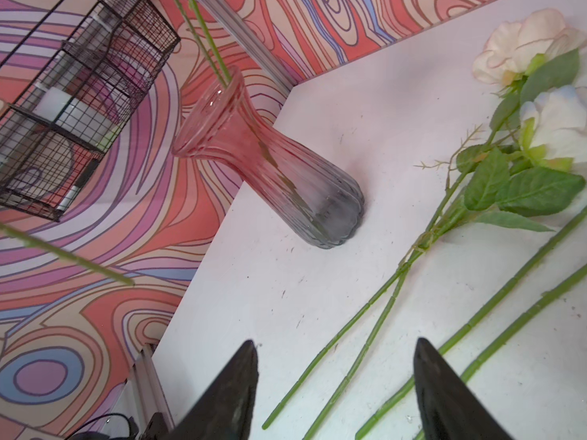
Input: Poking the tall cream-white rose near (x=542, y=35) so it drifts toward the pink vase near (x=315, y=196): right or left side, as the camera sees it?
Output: right
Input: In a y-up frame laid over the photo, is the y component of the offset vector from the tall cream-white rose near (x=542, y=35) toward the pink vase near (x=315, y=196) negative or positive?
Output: negative
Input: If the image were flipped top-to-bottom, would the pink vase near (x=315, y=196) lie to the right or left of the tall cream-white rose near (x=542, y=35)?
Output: left
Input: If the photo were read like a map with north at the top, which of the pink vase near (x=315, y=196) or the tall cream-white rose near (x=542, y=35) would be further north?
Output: the tall cream-white rose
